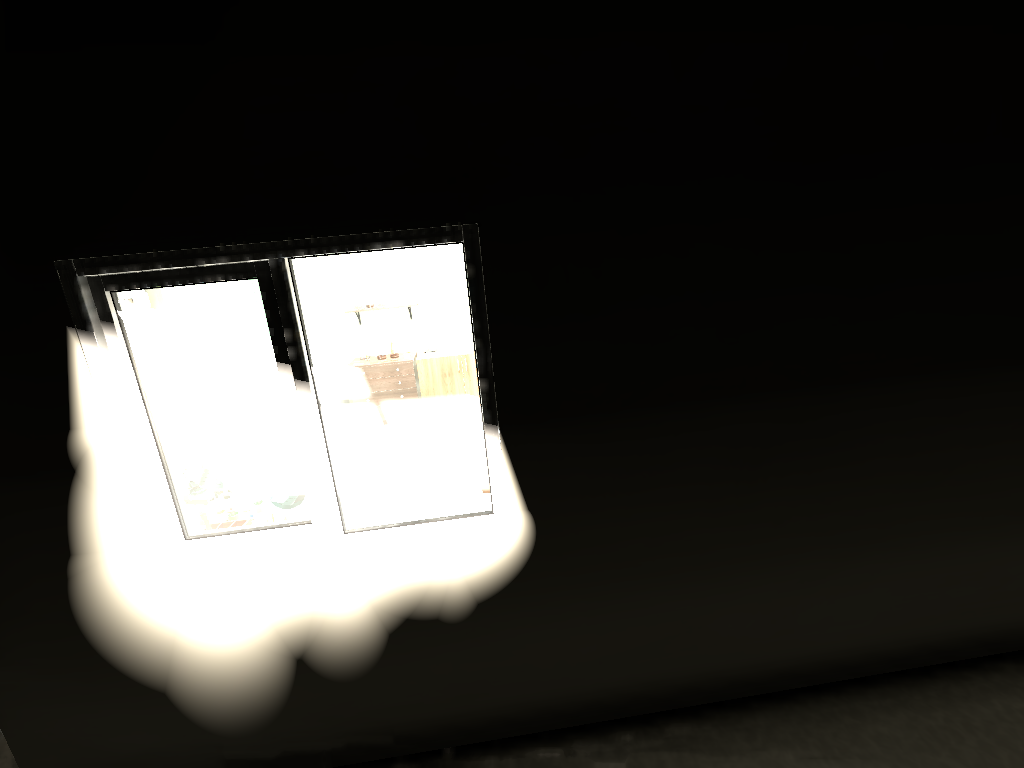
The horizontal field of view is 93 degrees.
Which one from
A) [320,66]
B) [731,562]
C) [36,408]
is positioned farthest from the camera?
[731,562]

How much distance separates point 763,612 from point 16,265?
285.4 cm

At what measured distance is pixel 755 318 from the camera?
1.681m

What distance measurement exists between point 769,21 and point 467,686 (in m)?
2.533

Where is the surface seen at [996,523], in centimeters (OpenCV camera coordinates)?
(201.3, 58.0, 201.8)

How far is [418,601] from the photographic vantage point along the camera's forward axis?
5.992ft

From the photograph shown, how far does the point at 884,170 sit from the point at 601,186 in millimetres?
953

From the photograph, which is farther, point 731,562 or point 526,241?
point 731,562

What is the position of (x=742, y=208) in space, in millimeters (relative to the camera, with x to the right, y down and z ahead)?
(750, -571, 1581)

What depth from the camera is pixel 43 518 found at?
1.600 meters

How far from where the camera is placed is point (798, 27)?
4.796 ft

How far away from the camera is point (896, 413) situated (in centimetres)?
183.5

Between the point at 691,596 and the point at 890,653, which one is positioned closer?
the point at 691,596

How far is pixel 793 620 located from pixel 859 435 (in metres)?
0.831

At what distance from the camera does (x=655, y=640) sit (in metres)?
1.988

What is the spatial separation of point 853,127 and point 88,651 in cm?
316.0

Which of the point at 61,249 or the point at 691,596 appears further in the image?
the point at 691,596

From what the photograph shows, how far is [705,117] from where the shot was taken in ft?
4.918

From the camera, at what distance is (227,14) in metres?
1.308

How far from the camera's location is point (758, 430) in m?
1.793

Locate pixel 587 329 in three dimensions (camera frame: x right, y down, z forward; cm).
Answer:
(25.3, -18.3, 163.0)

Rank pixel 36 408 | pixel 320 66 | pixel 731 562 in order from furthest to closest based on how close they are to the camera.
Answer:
pixel 731 562 → pixel 36 408 → pixel 320 66

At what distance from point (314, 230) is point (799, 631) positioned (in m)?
2.431
